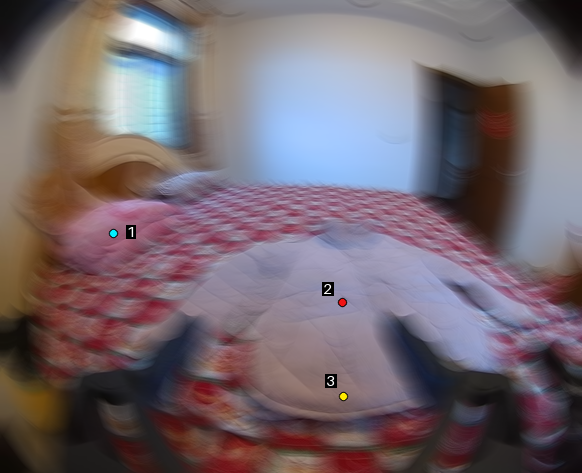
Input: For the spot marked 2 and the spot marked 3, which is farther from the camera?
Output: The spot marked 2
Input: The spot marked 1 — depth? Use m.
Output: 0.630 meters
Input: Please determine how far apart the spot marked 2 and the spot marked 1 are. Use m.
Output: 0.805 meters
